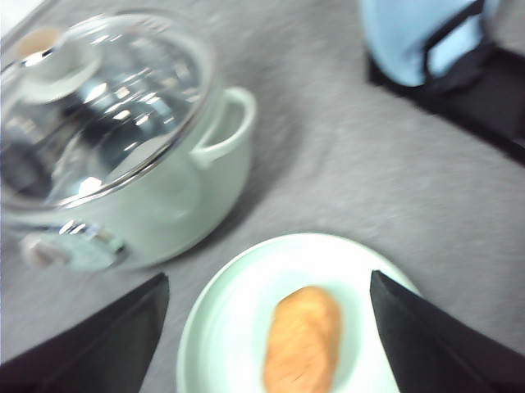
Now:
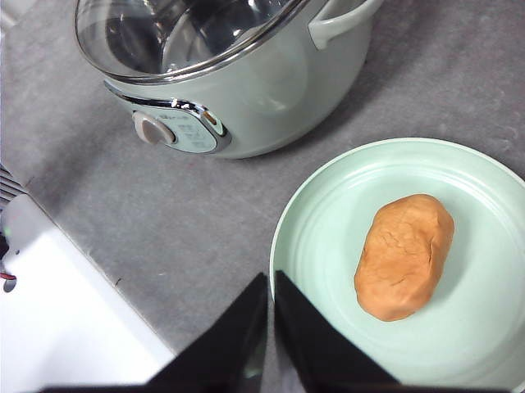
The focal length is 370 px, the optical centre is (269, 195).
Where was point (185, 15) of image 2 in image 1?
[77, 137]
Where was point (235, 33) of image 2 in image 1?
[129, 148]
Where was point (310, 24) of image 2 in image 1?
[193, 152]
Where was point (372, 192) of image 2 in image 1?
[270, 287]
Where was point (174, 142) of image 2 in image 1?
[67, 263]
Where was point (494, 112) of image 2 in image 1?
[358, 205]
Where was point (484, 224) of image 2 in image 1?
[366, 304]
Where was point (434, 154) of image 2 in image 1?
[317, 246]
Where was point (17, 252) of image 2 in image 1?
out of view
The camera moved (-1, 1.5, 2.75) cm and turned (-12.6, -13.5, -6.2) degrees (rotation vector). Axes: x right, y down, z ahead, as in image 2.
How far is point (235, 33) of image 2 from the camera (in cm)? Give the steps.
In image 1: (129, 148)
Lens distortion: small
Corrected for the turn = (129, 148) rotated by (12.6, 13.5, 6.2) degrees = (227, 56)
Shift in y = 56 - 33 = 23 px
Pixels from centre = 56 - 195 = -139 px
Depth = (focal length * move down - pixels from centre * move ahead) / shift = (370 * 1.5 - (-139) * 2.75) / 23 = (555 - (-382.25)) / 23 = 937.25 / 23 = 40.8 cm
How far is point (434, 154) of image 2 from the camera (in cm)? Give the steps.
In image 1: (317, 246)
Lens distortion: small
Corrected for the turn = (317, 246) rotated by (12.6, 13.5, 6.2) degrees = (408, 175)
Shift in x = 408 - 434 = -26 px
Pixels from centre = 408 - 269 = 139 px
Depth = (focal length * move right - pixels from centre * move ahead) / shift = (370 * (-1) - 139 * 2.75) / (-26) = (-370 - 382.25) / (-26) = -752.25 / (-26) = 28.9 cm
